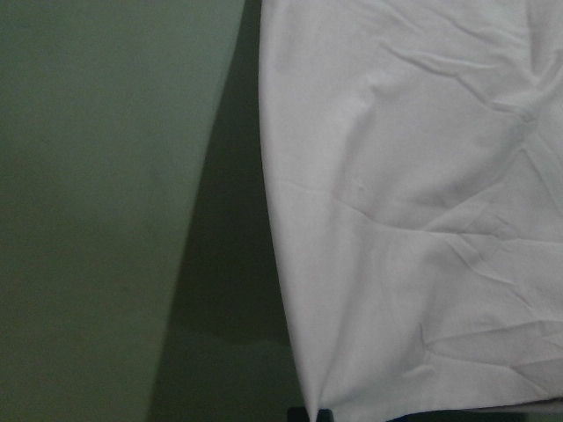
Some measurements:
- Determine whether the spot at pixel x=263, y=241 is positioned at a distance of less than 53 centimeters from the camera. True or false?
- true
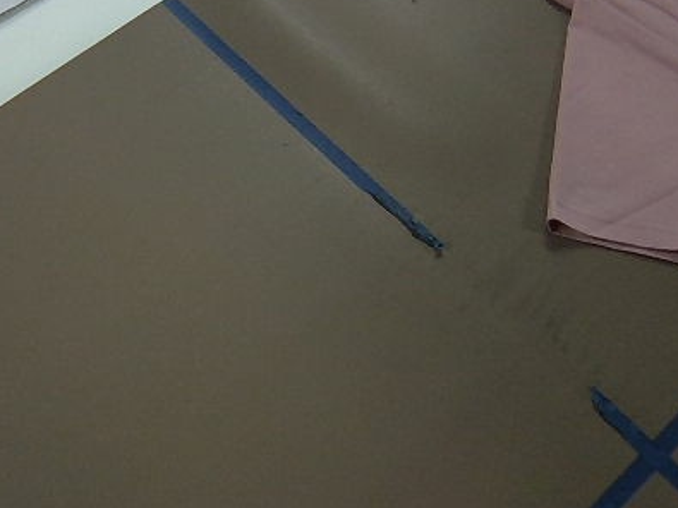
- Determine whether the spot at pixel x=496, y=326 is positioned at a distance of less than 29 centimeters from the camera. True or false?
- false
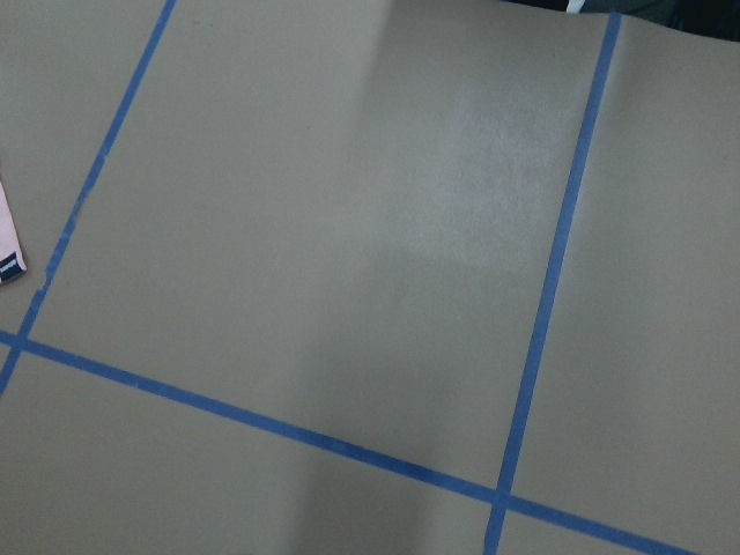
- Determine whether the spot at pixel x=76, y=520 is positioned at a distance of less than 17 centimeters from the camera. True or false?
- false
